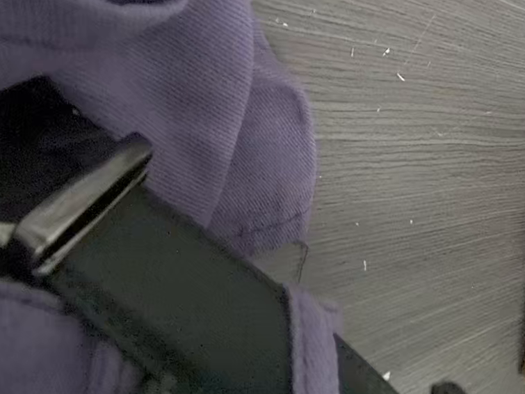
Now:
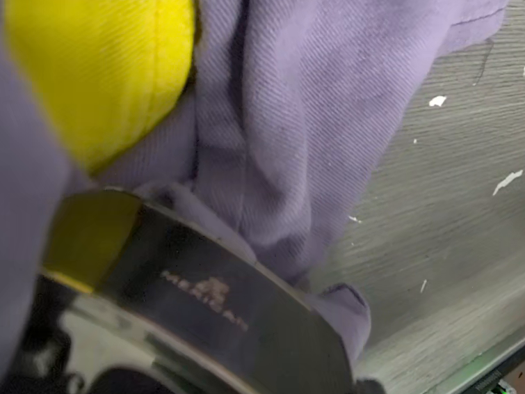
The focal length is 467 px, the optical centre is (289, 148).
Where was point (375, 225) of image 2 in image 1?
out of view
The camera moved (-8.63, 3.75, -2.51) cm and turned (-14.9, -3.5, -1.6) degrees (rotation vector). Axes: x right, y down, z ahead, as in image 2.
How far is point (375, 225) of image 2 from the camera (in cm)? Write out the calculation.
Match in image 1: out of view, so can't triangulate
Depth by eye ≈ 23.9 cm
